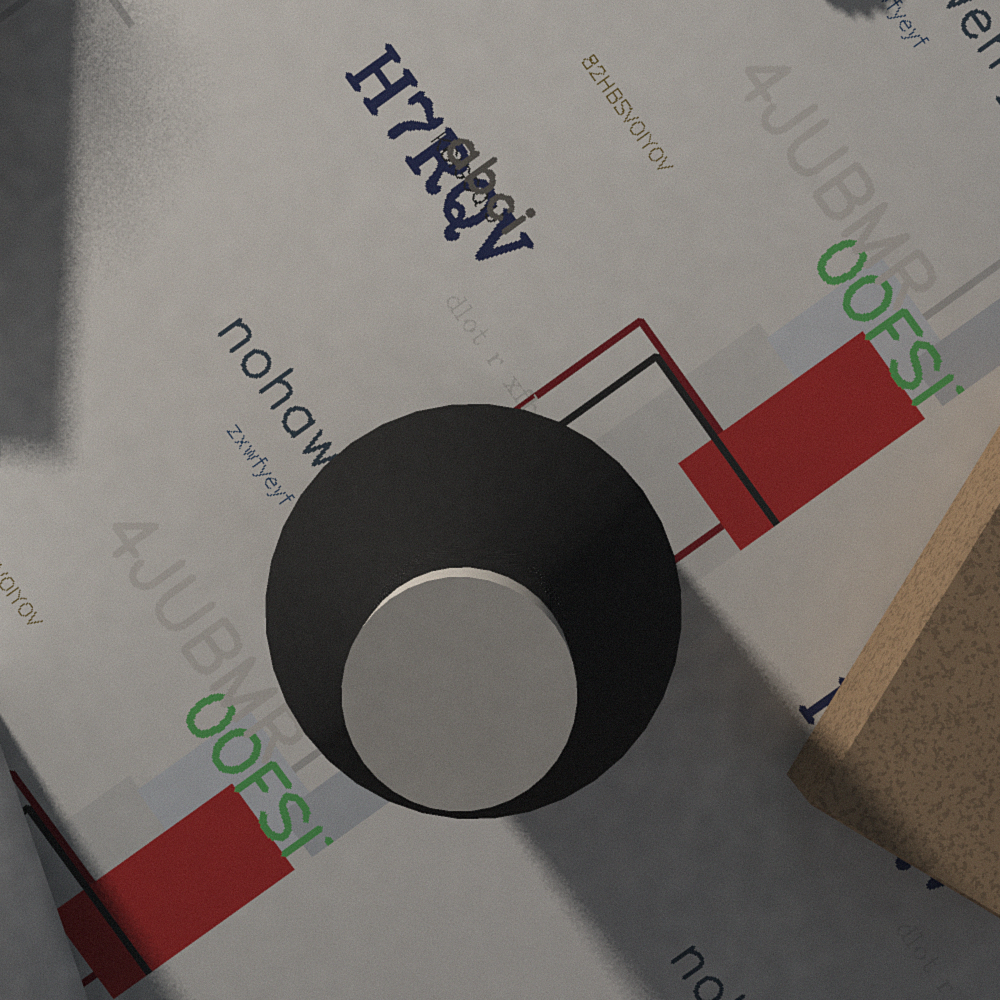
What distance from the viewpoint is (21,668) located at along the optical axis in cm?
56.9

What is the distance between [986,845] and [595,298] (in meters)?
0.17

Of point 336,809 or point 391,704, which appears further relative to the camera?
point 336,809

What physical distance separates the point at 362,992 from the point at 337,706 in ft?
0.78

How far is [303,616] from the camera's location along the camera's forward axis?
36.0cm

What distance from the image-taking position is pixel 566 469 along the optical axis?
36.4cm

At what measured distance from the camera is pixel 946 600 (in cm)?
52.0

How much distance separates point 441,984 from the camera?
1.875 ft

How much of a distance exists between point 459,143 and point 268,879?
0.21 meters

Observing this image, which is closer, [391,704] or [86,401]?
[391,704]

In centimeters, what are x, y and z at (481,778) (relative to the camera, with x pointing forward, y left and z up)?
(26.7, 0.2, -3.5)

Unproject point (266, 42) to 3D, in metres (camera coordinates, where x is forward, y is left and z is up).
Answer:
(0.562, 0.063, 0.123)

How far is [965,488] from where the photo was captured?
0.56 meters

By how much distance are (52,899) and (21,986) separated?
0.171ft

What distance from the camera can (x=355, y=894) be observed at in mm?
571

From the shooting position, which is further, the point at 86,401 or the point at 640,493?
the point at 86,401

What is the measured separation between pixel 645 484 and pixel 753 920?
0.12m

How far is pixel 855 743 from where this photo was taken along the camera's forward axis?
1.711ft

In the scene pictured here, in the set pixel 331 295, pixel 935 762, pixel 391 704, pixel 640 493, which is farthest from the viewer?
pixel 331 295

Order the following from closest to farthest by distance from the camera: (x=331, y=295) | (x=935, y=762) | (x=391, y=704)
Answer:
(x=391, y=704) < (x=935, y=762) < (x=331, y=295)

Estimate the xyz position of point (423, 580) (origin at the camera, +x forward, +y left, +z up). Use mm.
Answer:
(270, 10, -10)

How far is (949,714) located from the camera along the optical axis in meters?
0.52
